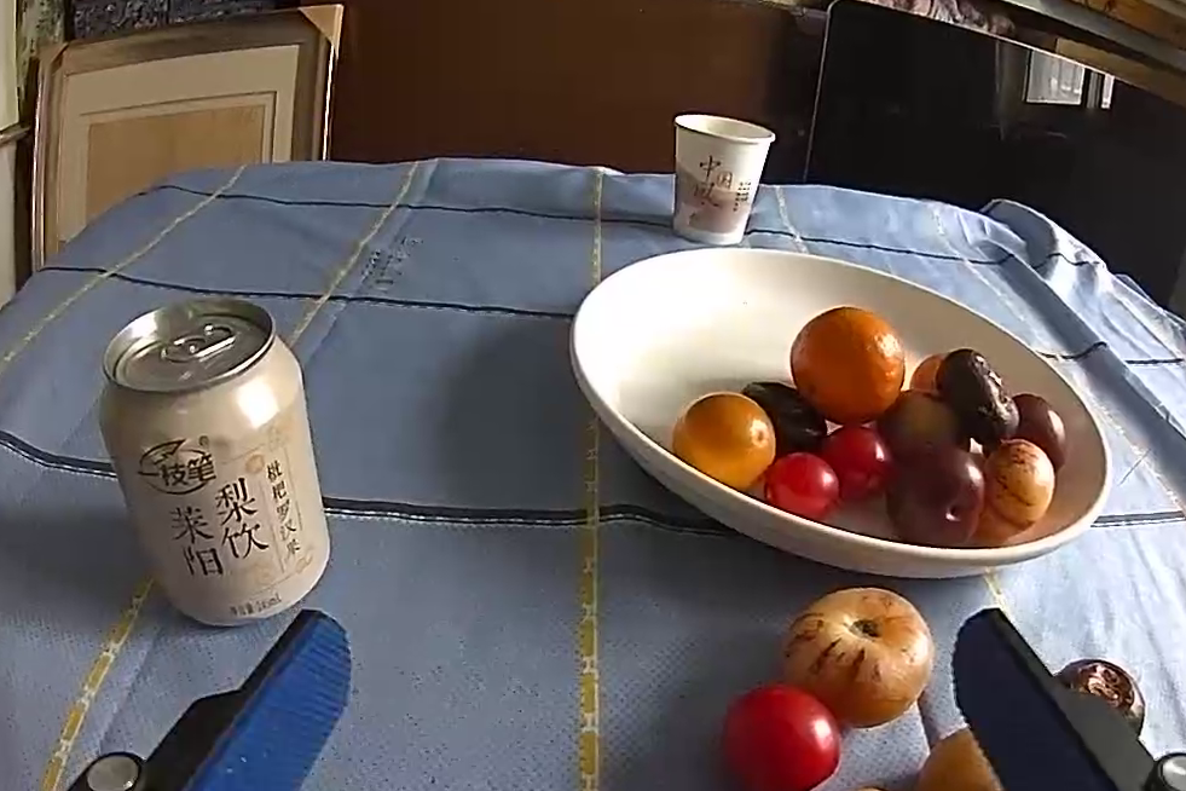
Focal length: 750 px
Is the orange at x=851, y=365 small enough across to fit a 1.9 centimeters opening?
no
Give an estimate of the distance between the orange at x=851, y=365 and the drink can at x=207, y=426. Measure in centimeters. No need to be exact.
roughly 22 centimeters
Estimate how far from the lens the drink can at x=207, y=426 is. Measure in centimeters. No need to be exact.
roughly 17 centimeters
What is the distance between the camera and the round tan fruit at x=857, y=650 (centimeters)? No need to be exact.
roughly 20 centimeters
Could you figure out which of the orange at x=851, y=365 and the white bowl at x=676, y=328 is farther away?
the white bowl
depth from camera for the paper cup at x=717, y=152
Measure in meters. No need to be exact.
roughly 0.49 meters
